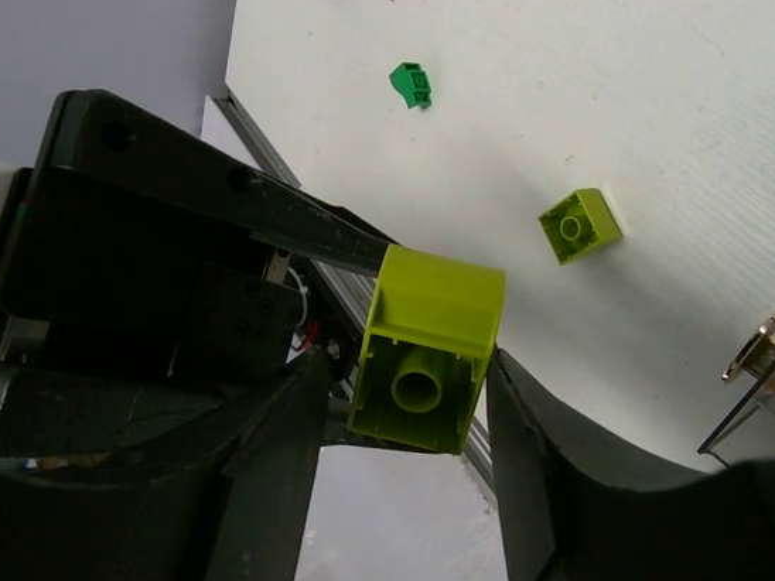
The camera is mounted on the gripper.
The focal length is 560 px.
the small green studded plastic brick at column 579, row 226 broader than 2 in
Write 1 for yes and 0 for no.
0
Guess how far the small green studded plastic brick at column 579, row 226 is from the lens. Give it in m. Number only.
0.304
